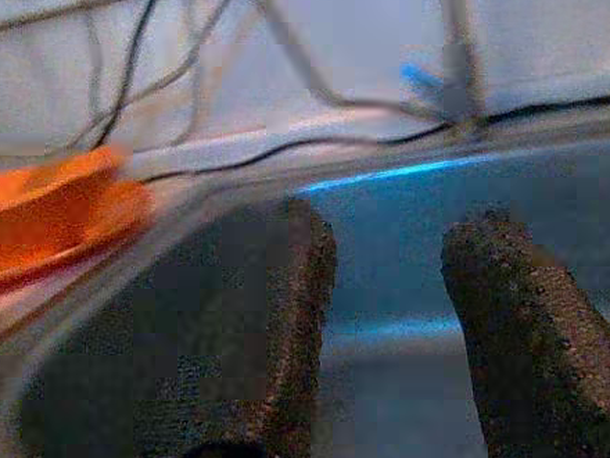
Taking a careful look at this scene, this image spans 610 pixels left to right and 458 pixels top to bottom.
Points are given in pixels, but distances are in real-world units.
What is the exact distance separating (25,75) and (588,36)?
58.5cm

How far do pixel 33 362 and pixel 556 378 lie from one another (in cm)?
28.8

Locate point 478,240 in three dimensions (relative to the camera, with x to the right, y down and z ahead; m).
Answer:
(0.028, 0.002, 0.089)

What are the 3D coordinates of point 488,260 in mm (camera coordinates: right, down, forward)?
(29, 5, 85)

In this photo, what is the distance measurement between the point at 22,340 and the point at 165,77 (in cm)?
33.4

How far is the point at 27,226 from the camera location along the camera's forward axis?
1.288 ft

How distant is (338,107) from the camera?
22.00 inches

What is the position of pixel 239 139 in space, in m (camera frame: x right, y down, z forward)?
(-0.069, -0.095, 0.591)

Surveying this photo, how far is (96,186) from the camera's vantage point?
1.374 ft

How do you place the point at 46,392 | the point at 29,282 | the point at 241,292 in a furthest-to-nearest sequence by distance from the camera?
1. the point at 29,282
2. the point at 46,392
3. the point at 241,292

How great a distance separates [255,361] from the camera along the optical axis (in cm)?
6.5

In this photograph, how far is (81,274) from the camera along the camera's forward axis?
40.3 centimetres

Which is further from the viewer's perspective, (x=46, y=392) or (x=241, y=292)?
(x=46, y=392)

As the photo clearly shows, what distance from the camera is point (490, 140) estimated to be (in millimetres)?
469

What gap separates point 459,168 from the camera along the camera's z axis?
456mm

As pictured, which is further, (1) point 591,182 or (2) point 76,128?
(2) point 76,128

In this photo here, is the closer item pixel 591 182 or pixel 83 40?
pixel 591 182

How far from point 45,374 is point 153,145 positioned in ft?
1.219

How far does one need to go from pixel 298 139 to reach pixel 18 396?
0.366m

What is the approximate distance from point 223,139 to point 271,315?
1.794ft

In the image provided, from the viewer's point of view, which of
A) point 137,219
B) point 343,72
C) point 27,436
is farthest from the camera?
point 343,72

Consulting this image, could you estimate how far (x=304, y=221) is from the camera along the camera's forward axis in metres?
0.093

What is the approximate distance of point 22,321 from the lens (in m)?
0.340
